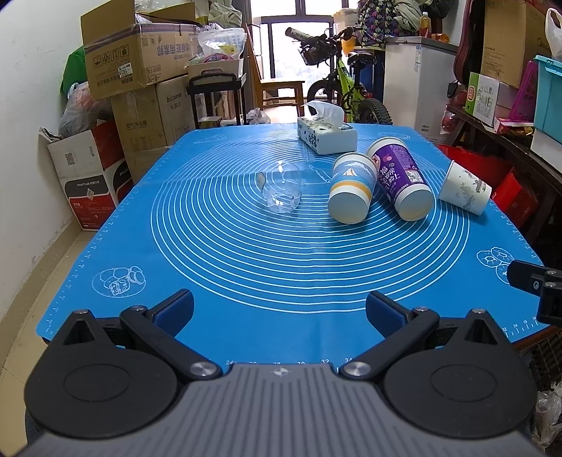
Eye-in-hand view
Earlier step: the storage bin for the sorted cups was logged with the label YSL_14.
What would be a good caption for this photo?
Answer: Cups lying on a blue table covering
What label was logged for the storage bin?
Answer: YSL_14
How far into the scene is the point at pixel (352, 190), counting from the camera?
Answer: 295 mm
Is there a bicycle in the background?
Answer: Yes, a bicycle stands in the background.
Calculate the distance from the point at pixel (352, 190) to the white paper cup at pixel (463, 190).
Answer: 182 mm
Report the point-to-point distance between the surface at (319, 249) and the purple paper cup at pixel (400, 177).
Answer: 145 mm
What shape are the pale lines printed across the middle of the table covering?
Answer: Concentric curved arcs
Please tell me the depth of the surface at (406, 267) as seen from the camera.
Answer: 262 mm
